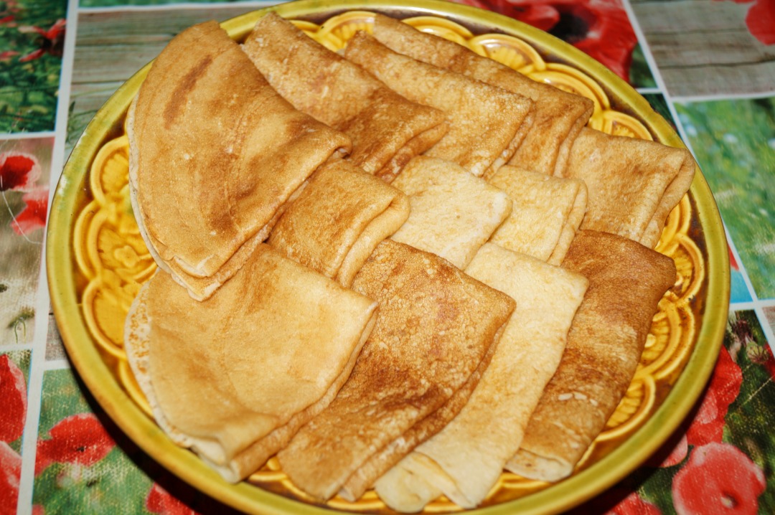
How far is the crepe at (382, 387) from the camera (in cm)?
40.1
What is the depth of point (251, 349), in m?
0.395
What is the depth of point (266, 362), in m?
0.395
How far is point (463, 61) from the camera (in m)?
0.495
